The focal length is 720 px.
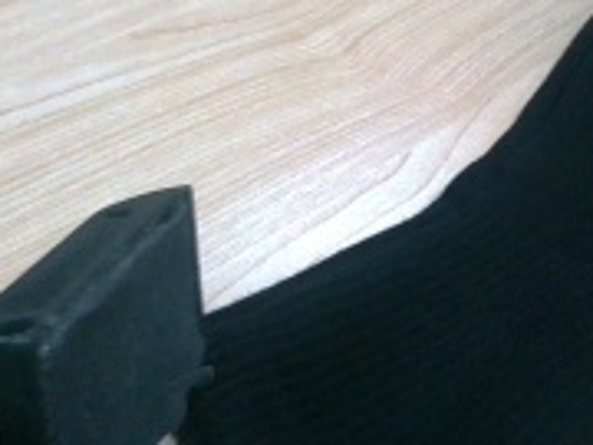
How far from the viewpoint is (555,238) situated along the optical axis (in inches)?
7.49

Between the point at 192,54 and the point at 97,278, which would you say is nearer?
the point at 97,278

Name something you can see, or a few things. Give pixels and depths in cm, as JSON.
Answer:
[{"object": "sock", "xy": [508, 304], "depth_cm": 17.5}]

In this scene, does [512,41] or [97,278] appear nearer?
[97,278]

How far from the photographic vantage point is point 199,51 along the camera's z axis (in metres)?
0.246

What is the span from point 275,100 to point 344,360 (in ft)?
0.337

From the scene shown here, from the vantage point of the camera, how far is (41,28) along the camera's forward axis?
0.817ft

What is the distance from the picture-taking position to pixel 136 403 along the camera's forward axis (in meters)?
0.083

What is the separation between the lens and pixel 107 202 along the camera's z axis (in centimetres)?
20.2

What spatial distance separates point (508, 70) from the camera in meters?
0.249

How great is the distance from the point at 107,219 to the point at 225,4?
0.189 m

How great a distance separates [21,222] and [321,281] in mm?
79

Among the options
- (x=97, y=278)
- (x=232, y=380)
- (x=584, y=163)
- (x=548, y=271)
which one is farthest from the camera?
(x=584, y=163)

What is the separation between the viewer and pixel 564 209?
7.74 inches

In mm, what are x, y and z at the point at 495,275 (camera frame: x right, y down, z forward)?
(52, 14, 181)

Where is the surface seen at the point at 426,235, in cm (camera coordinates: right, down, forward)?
(3.5, 0.4, 19.0)

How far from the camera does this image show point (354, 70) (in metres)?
0.244
